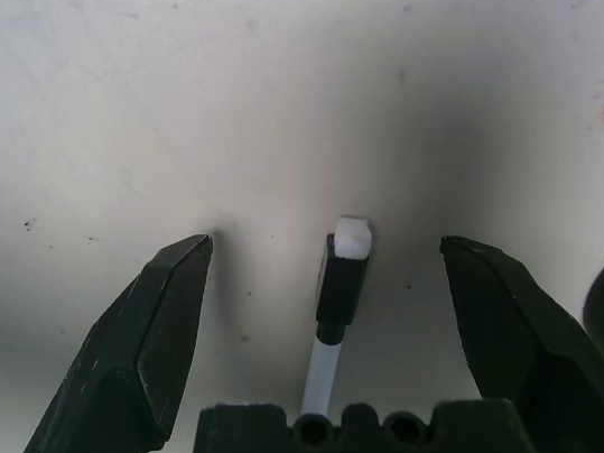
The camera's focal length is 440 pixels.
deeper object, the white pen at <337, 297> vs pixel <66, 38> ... The white pen at <337, 297>.
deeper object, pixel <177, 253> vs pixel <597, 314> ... Pixel <597, 314>.
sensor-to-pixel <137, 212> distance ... 120 mm.
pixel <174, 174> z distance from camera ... 115 mm.
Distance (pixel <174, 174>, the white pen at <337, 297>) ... 56 mm.
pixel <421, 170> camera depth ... 113 mm.
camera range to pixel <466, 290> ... 109 mm.
